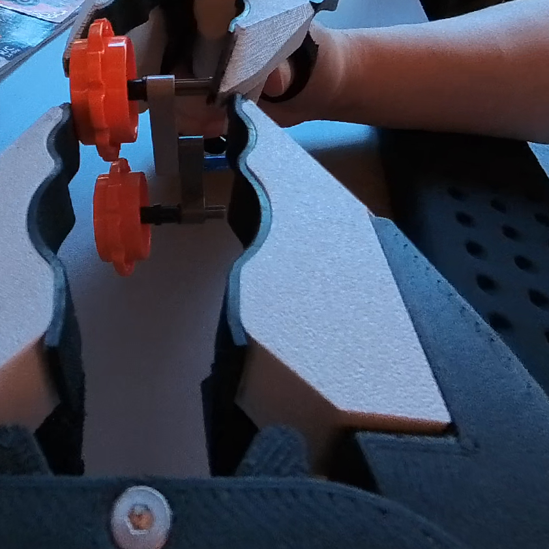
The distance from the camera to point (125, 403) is 19.5 cm.
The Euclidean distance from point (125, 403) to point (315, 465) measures 13.5 cm.
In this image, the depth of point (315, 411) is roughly 7.2 cm.
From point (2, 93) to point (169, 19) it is 13.2 cm.
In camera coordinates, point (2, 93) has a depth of 27.3 cm.
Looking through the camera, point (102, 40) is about 12.2 cm away.
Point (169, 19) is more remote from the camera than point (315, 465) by 13.3 cm.
